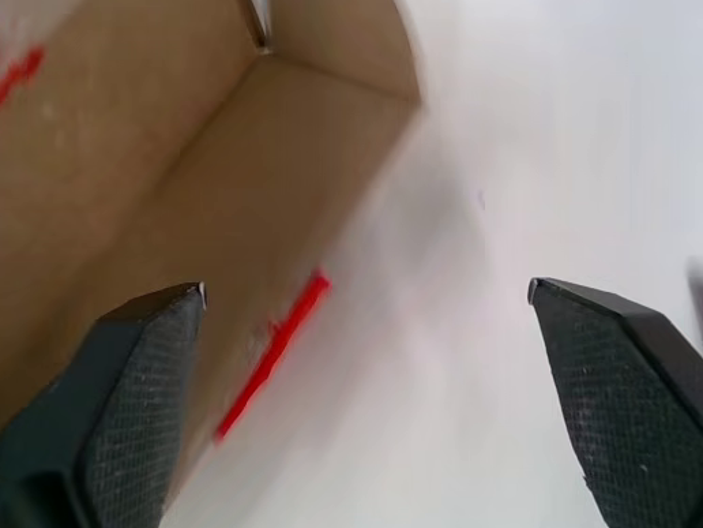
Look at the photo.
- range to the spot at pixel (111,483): 6.2 cm.
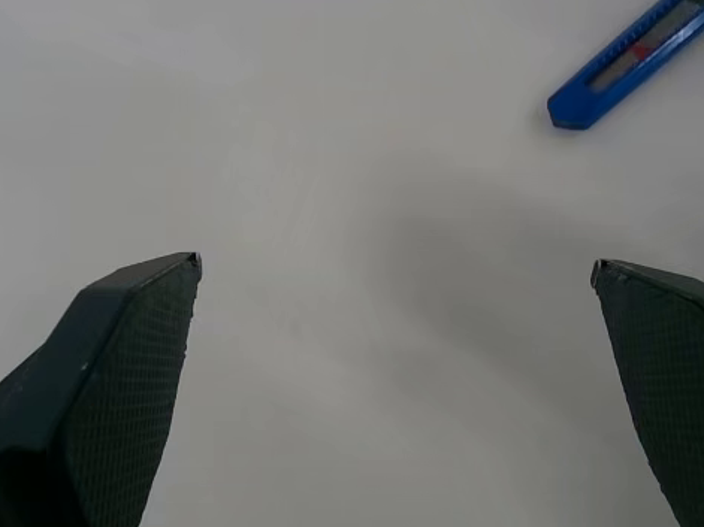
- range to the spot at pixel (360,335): 15.0 cm.
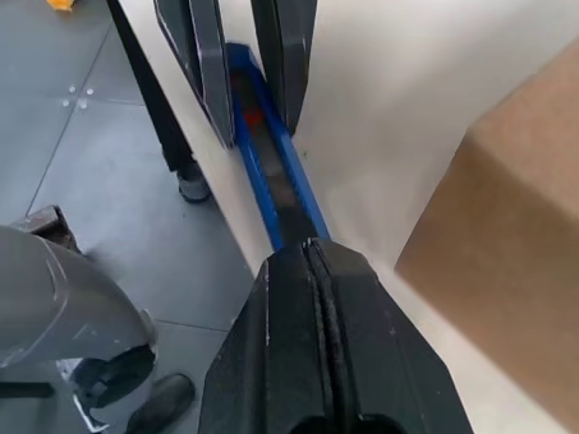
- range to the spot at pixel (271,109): 15.4 cm.
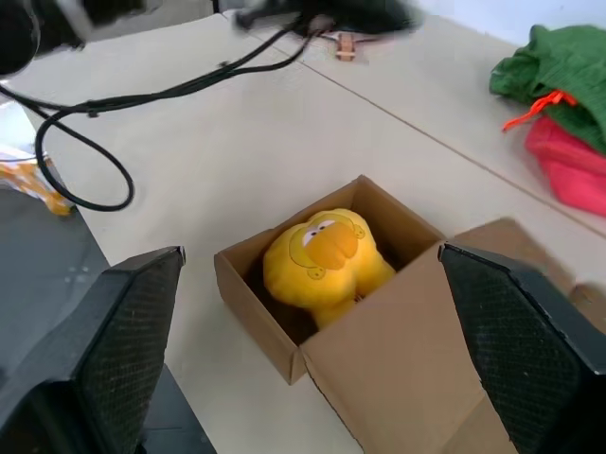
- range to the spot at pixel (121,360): 6.5 cm.
